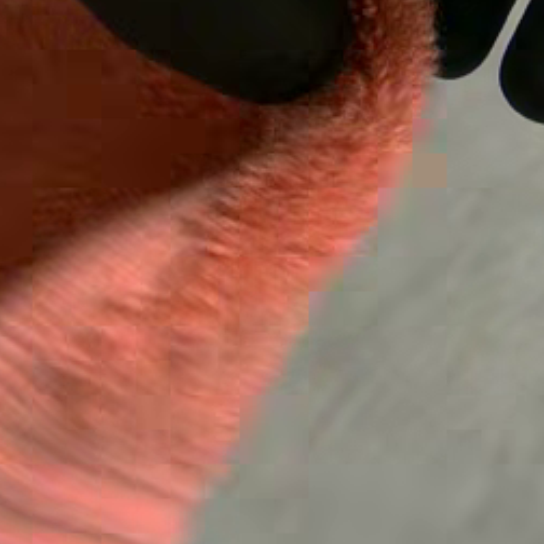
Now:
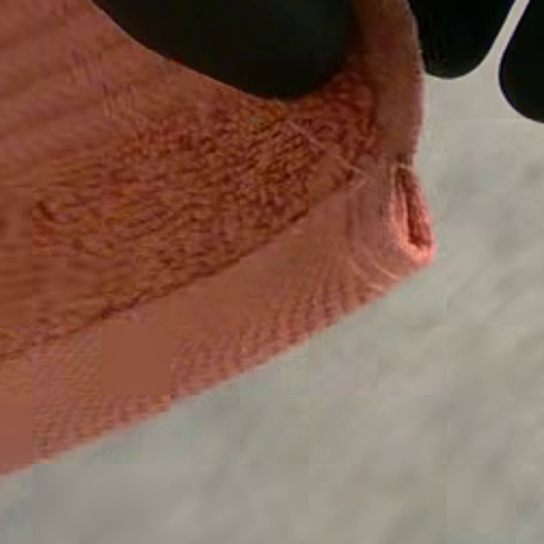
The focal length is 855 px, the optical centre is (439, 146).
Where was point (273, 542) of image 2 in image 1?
[338, 515]
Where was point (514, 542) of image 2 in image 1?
out of view
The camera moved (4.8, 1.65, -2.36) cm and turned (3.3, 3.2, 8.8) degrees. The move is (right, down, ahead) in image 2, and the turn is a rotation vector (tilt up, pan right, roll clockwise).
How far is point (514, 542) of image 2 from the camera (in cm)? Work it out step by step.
Same point in image 1: out of view, so can't triangulate
Estimated depth ≈ 51.6 cm
